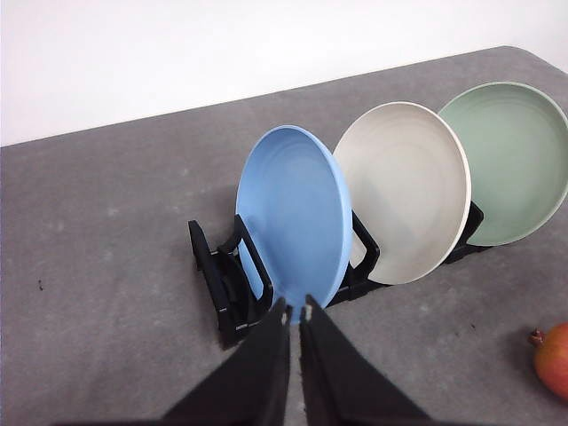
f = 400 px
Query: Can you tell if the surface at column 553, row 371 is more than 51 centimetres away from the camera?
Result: Nope
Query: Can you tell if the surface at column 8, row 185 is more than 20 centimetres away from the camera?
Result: Yep
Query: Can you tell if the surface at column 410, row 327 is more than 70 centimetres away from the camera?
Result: Nope
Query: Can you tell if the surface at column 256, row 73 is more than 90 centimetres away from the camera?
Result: Nope
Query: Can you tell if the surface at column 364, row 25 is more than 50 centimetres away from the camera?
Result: Yep
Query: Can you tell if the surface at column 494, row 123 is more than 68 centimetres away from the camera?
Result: Nope
